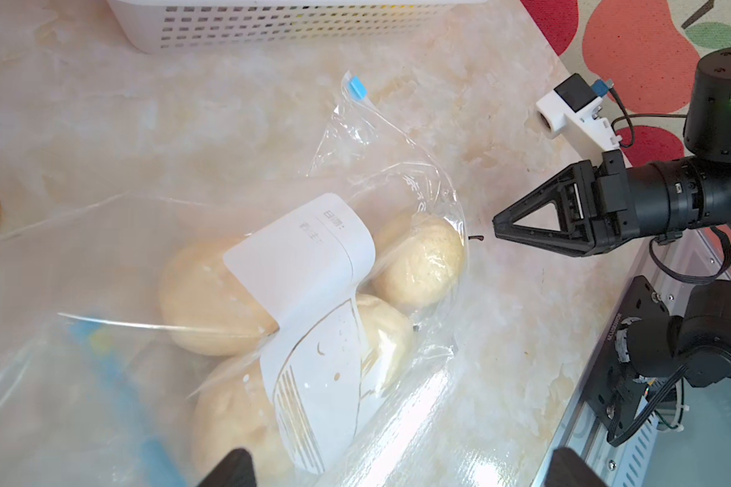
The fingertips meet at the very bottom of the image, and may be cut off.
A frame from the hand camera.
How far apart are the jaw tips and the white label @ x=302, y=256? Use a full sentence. The separation between the fingertips and the white label @ x=302, y=256 measures 12.5 centimeters.
